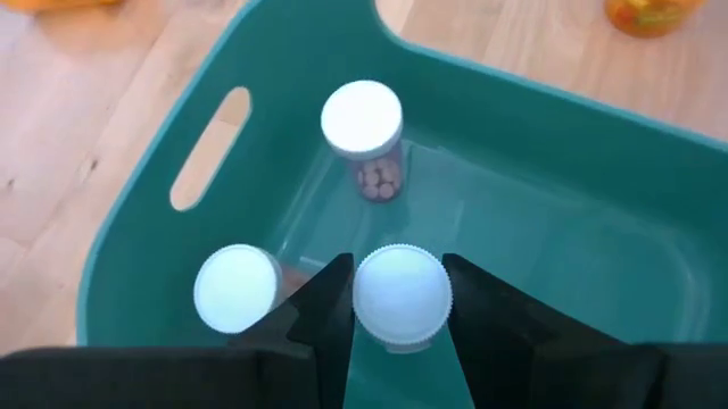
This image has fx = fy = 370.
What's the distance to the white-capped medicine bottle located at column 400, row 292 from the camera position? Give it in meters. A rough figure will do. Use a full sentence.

The white-capped medicine bottle located at column 400, row 292 sits 0.09 meters from the camera.

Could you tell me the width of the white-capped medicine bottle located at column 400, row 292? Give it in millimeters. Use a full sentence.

The width across the white-capped medicine bottle located at column 400, row 292 works out to 26 millimeters.

